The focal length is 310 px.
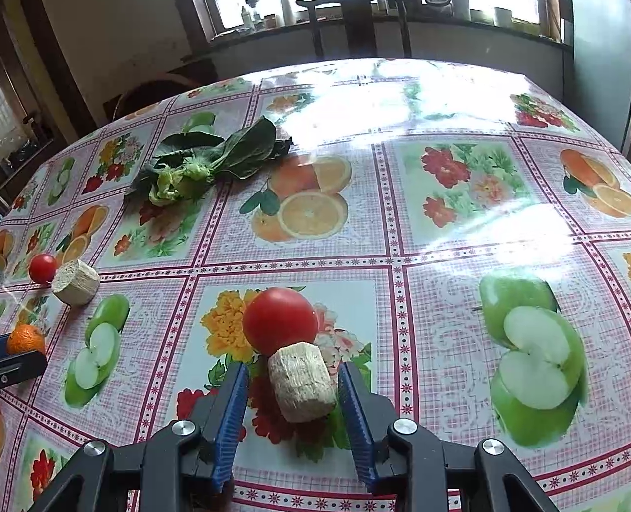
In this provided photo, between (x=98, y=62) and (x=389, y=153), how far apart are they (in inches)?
74.76

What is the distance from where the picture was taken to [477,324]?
126 millimetres

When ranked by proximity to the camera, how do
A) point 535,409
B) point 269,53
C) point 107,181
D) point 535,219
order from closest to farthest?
point 535,409, point 535,219, point 107,181, point 269,53

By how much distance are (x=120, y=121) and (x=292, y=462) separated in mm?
482

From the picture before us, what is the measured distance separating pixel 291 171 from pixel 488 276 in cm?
16.1

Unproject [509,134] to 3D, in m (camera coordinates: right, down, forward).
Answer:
(0.171, -0.111, 0.214)

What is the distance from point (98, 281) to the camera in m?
0.198

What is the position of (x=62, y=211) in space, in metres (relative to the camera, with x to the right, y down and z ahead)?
(-0.337, -0.073, 0.306)

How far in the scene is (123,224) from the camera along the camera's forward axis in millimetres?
250

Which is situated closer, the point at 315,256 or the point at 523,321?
the point at 523,321

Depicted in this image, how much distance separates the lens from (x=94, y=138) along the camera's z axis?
1.177ft

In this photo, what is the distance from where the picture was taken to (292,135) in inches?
10.48

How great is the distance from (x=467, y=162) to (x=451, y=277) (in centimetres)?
10.7

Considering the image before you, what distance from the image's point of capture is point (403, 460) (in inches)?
2.52

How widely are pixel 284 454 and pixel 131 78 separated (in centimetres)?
190.9

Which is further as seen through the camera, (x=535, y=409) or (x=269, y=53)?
(x=269, y=53)

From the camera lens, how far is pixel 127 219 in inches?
9.99

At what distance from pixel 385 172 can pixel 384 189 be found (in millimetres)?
18

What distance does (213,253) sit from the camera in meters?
0.196

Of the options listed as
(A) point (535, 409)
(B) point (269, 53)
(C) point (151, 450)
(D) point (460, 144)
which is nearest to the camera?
(C) point (151, 450)

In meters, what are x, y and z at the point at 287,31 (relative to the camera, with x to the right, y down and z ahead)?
(-0.100, -1.035, 1.116)

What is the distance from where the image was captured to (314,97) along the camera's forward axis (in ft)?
0.984

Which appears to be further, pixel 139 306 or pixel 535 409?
pixel 139 306
